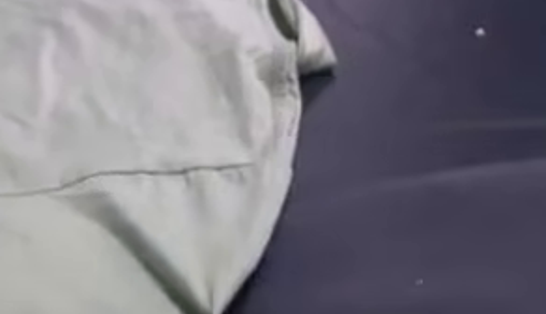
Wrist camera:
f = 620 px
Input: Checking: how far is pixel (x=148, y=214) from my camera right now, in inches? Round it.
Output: 11 inches
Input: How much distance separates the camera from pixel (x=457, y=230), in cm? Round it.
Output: 29 centimeters
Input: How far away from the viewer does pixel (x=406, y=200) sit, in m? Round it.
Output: 0.31 meters
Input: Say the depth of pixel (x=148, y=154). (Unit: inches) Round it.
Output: 13 inches
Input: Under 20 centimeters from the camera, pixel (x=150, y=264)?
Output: no
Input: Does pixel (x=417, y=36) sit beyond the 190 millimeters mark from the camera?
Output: yes
